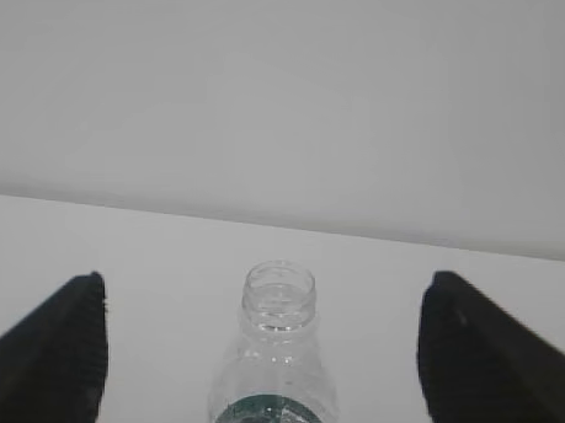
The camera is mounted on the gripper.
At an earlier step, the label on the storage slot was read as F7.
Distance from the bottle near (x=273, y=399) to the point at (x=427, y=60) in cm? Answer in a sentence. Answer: The 3D distance between the point at (x=427, y=60) and the bottle near (x=273, y=399) comes to 33.6 centimetres.
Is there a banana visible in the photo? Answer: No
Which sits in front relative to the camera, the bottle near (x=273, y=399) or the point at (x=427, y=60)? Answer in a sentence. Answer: Between the bottle near (x=273, y=399) and the point at (x=427, y=60), the one closer to the camera is the bottle near (x=273, y=399).
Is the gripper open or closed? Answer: Open
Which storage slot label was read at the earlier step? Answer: F7
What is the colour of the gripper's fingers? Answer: Black
